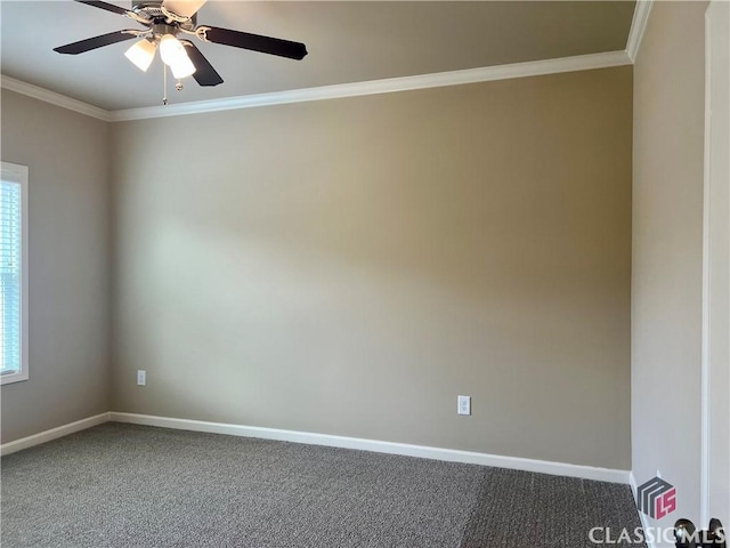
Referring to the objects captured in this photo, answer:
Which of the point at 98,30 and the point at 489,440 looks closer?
the point at 98,30

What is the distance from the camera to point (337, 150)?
11.7 ft

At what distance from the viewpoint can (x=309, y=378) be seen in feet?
12.0

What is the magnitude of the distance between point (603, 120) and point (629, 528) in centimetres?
226

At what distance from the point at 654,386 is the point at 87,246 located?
4.05 m

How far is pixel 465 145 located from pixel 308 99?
1.21 m

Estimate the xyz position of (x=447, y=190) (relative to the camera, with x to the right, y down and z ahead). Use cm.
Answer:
(56, -56, 332)

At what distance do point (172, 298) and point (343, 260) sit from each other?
1521 millimetres

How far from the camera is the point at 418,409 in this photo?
3406 millimetres

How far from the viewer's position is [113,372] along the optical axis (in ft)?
13.9

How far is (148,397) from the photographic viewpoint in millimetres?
4117

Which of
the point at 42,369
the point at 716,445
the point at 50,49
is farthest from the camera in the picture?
the point at 42,369

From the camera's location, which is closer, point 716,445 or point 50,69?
point 716,445

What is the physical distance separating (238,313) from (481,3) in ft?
8.74

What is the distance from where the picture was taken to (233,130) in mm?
3842

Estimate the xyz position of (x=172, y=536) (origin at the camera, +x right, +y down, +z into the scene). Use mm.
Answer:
(-927, 1263, 2385)

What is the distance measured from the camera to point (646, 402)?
8.00ft

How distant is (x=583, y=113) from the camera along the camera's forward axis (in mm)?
3031

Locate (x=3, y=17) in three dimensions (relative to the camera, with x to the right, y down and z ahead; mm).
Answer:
(-1854, -1315, 2539)

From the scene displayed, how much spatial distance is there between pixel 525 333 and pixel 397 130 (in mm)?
1613

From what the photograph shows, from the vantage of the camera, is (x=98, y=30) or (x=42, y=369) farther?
(x=42, y=369)

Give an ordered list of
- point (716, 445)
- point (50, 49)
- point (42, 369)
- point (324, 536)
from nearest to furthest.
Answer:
point (716, 445), point (324, 536), point (50, 49), point (42, 369)

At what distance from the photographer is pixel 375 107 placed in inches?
137
